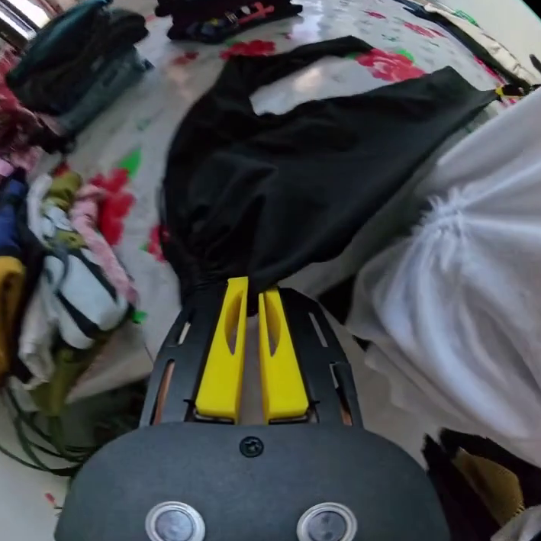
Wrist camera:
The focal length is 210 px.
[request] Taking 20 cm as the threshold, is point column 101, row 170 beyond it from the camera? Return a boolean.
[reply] true
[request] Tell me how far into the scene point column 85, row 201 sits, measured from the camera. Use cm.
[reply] 31 cm
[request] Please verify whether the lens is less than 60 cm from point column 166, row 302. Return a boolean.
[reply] true
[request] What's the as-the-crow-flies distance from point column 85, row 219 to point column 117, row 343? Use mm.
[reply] 231 mm
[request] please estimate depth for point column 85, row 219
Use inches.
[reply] 11 in
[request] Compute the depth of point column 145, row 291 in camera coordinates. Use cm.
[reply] 31 cm
